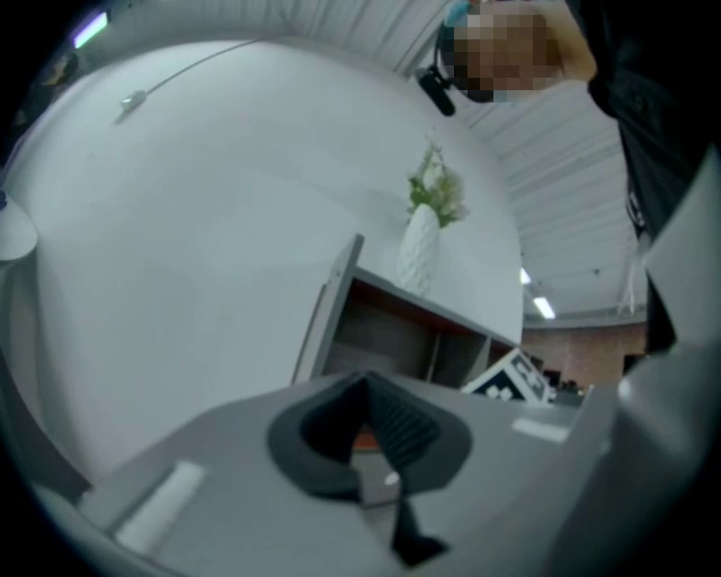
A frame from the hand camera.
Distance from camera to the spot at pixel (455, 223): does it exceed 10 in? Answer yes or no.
Yes
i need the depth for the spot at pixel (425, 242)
265 mm
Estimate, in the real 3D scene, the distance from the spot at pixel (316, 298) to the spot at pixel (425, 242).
212 mm
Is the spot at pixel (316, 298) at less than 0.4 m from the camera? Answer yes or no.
Yes
